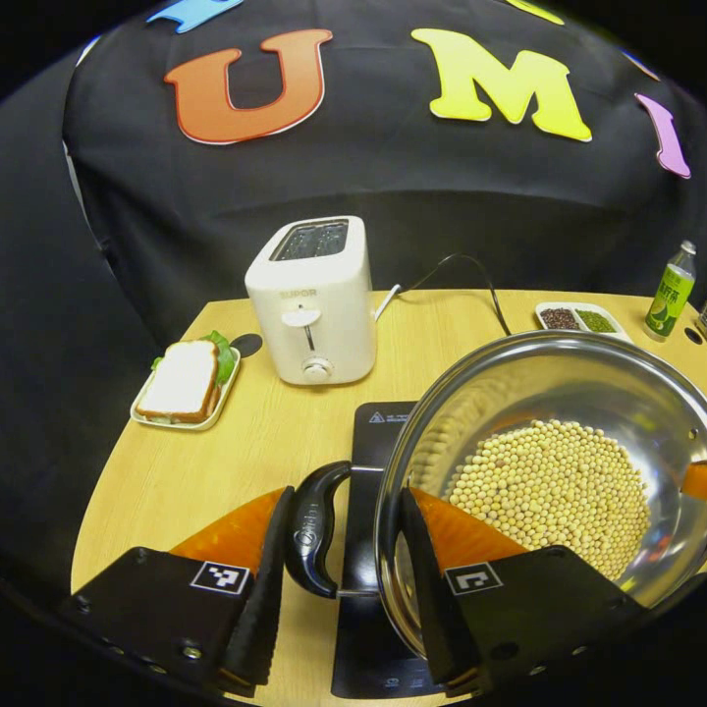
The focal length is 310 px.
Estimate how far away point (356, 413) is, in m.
0.276
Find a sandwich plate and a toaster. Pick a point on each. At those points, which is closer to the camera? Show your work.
Sandwich plate: at (225, 388), depth ≈ 34.8 cm
Toaster: at (312, 299), depth ≈ 27.4 cm
Comparison: 27.4 < 34.8
Closer: toaster
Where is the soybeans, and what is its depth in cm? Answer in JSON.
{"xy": [551, 490], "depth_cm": 16.8}
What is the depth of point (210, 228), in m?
0.487
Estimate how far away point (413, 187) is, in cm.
44.3
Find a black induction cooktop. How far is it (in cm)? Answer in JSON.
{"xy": [374, 432], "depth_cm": 25.8}
